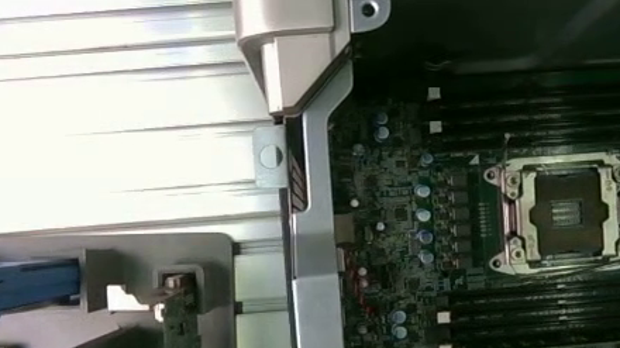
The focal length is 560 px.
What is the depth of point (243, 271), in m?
0.37
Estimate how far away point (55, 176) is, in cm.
36.8
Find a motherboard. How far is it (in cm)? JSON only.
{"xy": [561, 248], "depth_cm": 35.0}
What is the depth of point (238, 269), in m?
0.37
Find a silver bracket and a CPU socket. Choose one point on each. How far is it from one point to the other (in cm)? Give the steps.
Silver bracket: at (269, 140), depth ≈ 21.6 cm
CPU socket: at (567, 216), depth ≈ 35.0 cm
Gap across the image ≈ 17.1 cm
Depth gap = 35.0 - 21.6 = 13.4 cm
Distance = √(gap across the image² + depth gap²) = √(17.1² + 13.4²) = 21.7 cm
